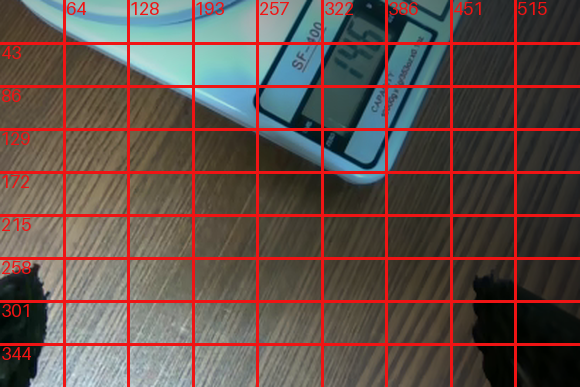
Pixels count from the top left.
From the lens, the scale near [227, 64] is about 7.2 inches away.
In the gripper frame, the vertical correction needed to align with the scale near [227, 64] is 0.7 inches up.
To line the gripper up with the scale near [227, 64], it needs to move 0.6 inches to the left.
